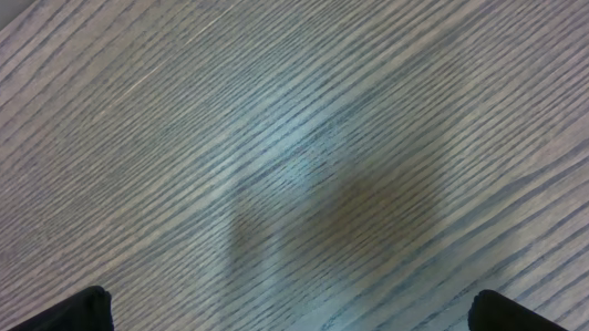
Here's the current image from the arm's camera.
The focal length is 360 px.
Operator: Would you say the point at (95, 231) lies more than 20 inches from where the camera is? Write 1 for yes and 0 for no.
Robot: 0
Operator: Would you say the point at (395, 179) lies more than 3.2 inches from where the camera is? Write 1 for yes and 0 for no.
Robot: 1
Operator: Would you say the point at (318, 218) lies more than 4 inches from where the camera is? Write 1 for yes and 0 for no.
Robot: 1
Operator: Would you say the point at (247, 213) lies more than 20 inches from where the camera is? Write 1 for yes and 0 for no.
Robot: 0
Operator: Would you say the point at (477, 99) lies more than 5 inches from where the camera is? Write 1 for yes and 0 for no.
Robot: 1
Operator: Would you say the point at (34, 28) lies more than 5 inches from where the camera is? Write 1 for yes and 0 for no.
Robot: 1
